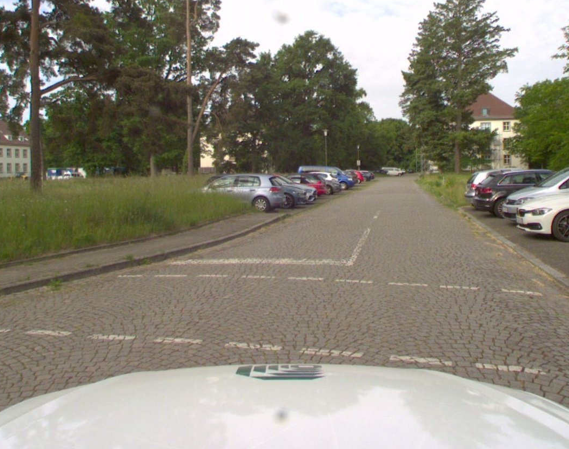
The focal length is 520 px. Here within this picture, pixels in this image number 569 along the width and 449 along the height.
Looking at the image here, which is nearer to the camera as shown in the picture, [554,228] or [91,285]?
[91,285]

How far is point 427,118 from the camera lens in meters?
78.2

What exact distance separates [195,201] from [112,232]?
4651 mm

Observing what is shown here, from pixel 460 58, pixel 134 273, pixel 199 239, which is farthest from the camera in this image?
pixel 460 58

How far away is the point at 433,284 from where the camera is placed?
7270mm

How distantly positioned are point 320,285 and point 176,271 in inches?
102

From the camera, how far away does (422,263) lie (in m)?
9.01

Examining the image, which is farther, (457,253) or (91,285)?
(457,253)

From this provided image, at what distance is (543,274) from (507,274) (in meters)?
0.69

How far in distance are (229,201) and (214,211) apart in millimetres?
2261

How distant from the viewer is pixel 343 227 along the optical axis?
14319 mm

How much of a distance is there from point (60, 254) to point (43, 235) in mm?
837

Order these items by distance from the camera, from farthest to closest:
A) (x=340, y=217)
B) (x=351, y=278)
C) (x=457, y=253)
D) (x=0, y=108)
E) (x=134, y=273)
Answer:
(x=0, y=108)
(x=340, y=217)
(x=457, y=253)
(x=134, y=273)
(x=351, y=278)

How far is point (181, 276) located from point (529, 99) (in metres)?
18.7

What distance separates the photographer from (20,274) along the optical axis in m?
8.15

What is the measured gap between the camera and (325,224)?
50.9 feet

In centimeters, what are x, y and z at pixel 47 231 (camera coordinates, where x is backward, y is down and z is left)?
(-1013, 11, 462)

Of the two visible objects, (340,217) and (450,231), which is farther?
(340,217)

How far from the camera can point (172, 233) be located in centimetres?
1267

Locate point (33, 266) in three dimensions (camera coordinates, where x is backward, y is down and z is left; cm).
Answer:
(-890, 68, 428)

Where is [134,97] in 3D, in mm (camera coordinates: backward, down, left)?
(-19460, -4783, 5755)

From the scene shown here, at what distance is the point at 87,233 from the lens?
10.5 meters

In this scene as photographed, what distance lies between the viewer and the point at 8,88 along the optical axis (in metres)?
64.7
